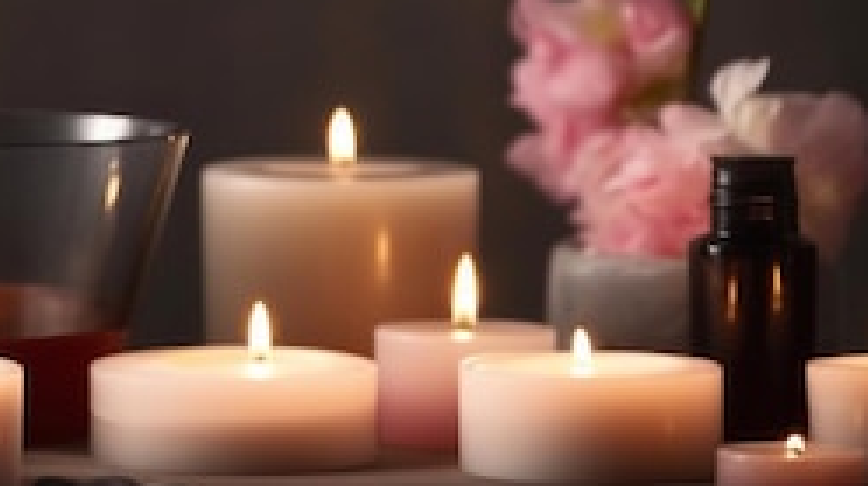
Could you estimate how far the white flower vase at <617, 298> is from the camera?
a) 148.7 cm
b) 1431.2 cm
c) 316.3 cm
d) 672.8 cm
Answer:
a
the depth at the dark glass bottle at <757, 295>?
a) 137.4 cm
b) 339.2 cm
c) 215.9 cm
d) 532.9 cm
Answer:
a
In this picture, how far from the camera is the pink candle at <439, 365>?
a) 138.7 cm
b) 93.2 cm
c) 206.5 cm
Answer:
a
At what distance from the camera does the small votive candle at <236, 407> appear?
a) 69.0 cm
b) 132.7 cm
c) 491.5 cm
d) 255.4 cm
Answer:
b
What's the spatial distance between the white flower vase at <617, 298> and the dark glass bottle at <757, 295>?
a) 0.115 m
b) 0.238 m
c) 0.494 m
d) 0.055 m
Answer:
a
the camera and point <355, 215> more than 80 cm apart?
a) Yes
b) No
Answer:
a
